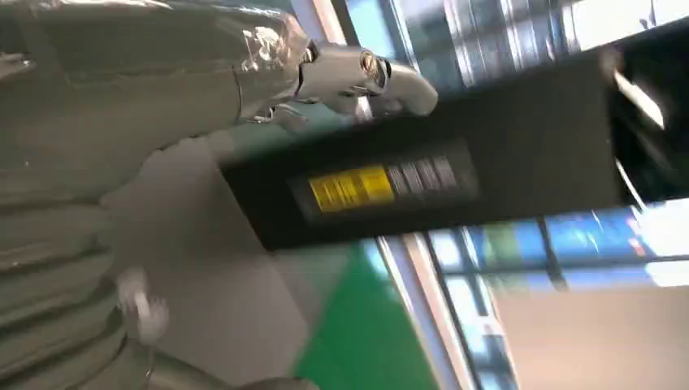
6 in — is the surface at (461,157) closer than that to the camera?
No
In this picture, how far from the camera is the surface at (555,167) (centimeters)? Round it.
27
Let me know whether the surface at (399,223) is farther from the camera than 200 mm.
Yes
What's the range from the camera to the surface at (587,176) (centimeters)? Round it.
26
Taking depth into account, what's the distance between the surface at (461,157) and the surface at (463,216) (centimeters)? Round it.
6
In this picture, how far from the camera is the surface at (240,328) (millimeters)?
415
